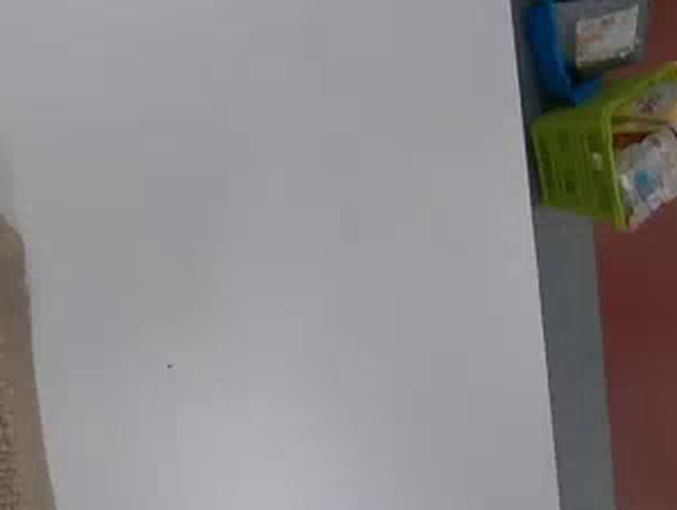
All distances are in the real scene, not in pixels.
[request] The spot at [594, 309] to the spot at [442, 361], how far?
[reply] 193.6 centimeters
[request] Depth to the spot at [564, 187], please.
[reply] 190.5 centimeters
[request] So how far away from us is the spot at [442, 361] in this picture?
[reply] 34.0 centimeters
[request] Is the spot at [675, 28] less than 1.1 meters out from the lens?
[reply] No
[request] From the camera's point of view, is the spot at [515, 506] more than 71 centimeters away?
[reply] No
